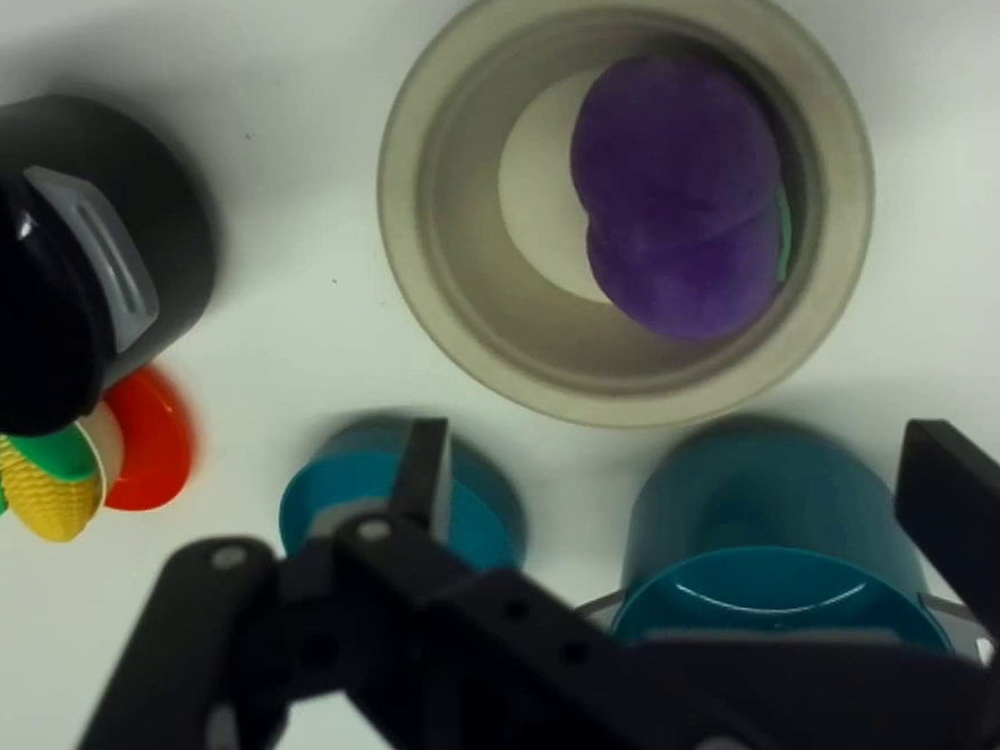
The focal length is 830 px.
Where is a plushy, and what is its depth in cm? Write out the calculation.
Location: (678, 195)
Opposite edges: (662, 54), (697, 341)
Apparent size = sqrt((697 - 662)^2 + (341 - 54)^2) = 289 px
Actual size ≈ 8.4 cm
Depth = focal length * actual size / apparent size = 830 * 8.4 / 289 = 24.1 cm
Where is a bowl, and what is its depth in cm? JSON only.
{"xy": [457, 206], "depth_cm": 29.4}
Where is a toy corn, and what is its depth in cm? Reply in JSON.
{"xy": [50, 489], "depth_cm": 37.0}
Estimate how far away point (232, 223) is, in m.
0.346
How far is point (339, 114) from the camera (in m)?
0.313
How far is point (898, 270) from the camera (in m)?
0.292
